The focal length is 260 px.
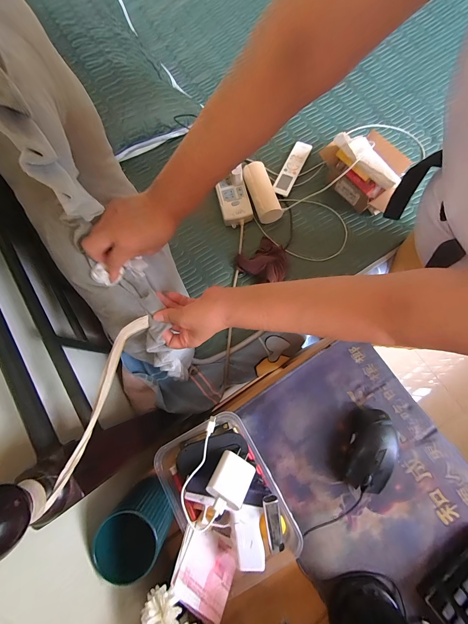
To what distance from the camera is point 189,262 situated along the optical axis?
69.3 centimetres

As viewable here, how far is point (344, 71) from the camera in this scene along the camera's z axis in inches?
9.82

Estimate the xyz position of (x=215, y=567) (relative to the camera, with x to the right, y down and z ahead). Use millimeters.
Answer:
(-24, 342, 353)

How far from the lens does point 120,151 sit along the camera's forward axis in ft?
2.409

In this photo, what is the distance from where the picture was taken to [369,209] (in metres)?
0.712

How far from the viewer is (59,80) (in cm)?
28.0

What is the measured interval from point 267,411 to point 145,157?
0.775 m

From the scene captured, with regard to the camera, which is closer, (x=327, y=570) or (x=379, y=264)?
(x=327, y=570)

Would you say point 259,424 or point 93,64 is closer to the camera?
point 259,424

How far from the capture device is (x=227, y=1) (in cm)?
91.4

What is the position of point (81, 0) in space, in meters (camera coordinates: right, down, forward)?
(-0.448, -0.915, 0.776)

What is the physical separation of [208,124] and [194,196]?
81 mm

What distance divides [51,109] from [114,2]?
3.336 feet

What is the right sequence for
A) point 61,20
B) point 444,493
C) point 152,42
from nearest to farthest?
point 444,493
point 61,20
point 152,42

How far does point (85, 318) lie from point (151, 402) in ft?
0.876

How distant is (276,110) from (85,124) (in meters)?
0.236

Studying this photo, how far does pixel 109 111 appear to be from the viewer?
2.256ft

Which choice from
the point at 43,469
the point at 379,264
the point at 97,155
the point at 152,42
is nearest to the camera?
the point at 43,469

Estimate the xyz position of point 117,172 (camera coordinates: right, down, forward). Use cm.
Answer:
(-17.1, -20.5, 38.8)

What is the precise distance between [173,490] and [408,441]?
1.207ft

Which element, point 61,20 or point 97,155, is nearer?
point 97,155

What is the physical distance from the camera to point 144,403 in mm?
610

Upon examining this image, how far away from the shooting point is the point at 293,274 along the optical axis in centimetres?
68.4
